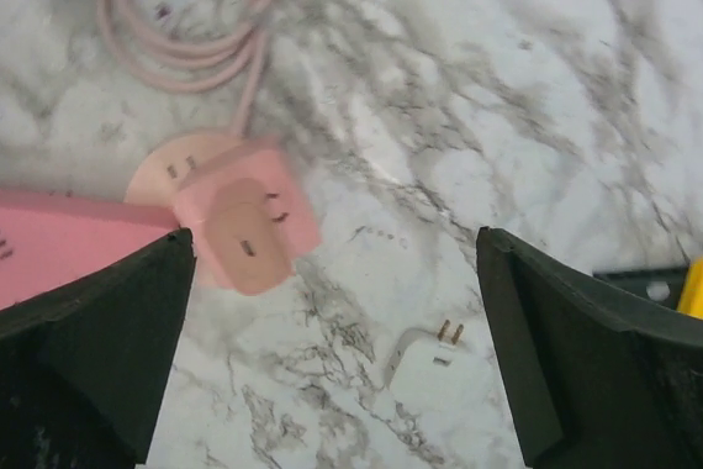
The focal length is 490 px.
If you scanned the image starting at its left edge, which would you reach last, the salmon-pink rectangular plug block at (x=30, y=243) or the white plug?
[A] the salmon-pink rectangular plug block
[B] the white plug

B

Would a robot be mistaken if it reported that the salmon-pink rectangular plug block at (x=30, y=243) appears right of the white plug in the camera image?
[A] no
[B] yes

B

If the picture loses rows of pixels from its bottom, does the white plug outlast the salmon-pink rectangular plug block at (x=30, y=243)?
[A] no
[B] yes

A

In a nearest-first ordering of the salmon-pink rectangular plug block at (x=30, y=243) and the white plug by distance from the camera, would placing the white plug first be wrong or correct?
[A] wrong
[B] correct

A

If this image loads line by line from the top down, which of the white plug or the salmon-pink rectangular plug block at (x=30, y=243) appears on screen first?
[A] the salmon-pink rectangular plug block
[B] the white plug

A

